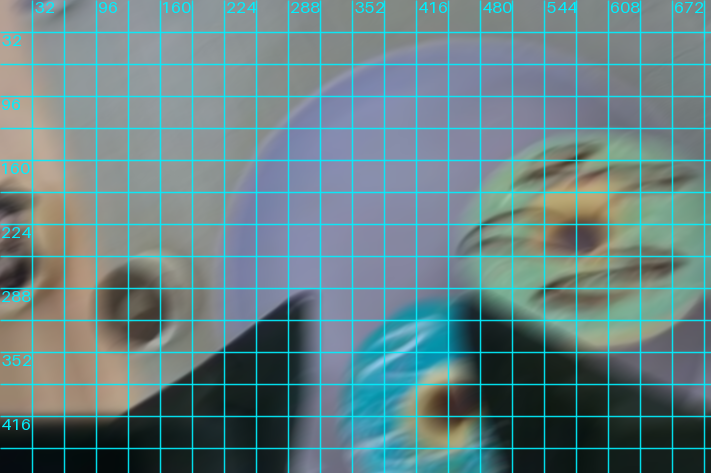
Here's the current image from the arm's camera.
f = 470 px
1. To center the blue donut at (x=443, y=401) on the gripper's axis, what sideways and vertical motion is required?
Right 0.026 metres and down 0.065 metres
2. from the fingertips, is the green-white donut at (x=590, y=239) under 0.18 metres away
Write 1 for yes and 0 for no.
1
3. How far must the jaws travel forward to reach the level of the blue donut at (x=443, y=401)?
0.053 metres
